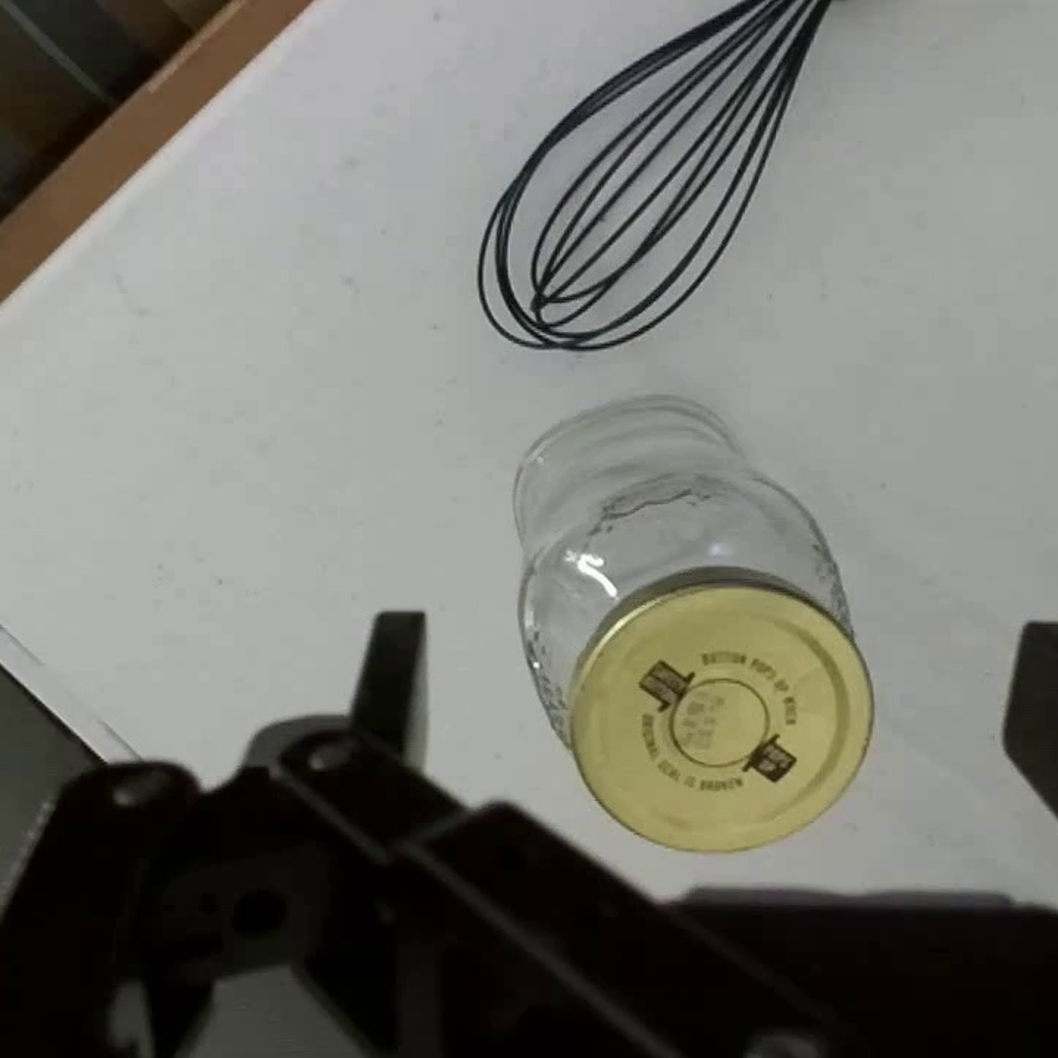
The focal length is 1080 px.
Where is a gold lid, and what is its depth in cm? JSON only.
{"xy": [720, 685], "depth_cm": 22.9}
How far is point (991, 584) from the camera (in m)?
0.414
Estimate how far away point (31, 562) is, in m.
0.407
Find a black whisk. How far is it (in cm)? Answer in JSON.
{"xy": [654, 200], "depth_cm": 37.0}
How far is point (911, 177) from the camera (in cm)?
37.0
